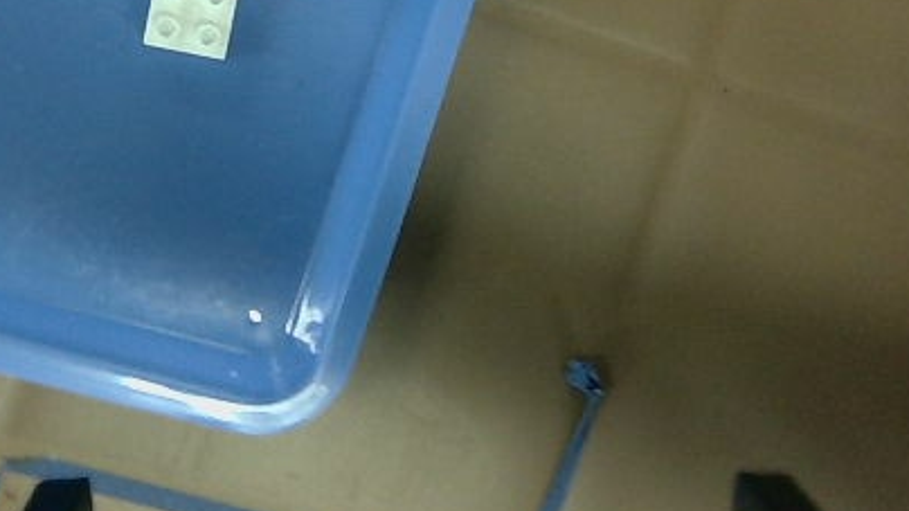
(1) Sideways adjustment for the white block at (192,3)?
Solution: 70 millimetres left to line up with the white block at (192,3).
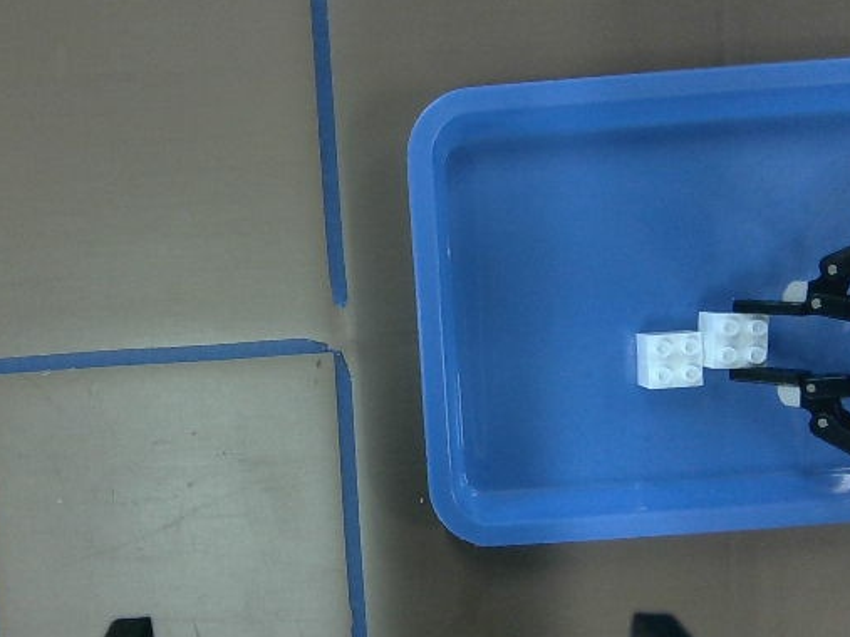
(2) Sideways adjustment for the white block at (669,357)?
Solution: 183 millimetres right to line up with the white block at (669,357).
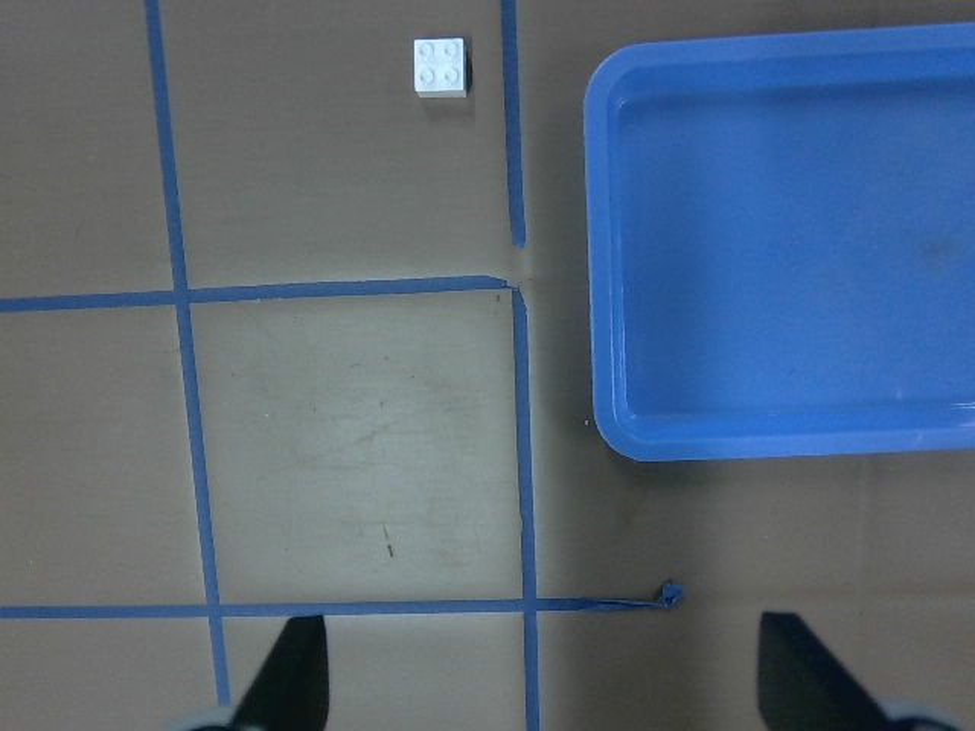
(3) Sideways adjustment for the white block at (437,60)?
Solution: 50 millimetres left to line up with the white block at (437,60).
